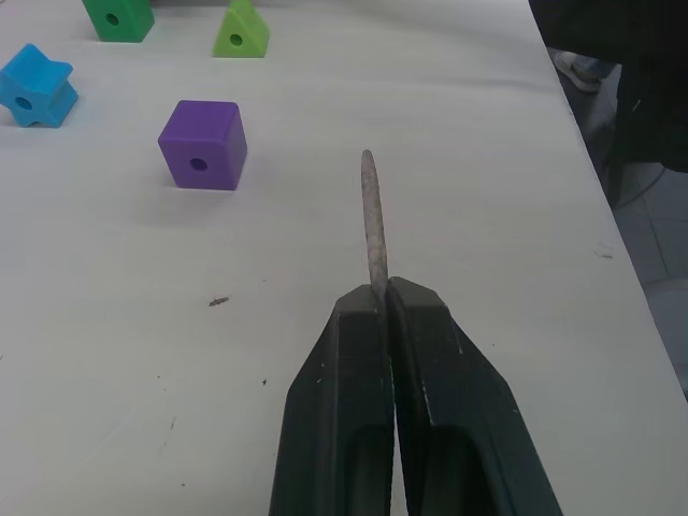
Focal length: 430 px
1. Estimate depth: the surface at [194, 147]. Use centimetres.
18.2 cm
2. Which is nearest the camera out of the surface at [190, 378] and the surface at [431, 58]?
The surface at [190, 378]
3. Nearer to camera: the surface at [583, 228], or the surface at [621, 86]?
The surface at [583, 228]
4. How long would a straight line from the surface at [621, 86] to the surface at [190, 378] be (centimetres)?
114.4 cm
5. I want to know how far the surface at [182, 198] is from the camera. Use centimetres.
19.9 cm
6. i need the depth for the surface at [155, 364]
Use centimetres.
14.9 cm
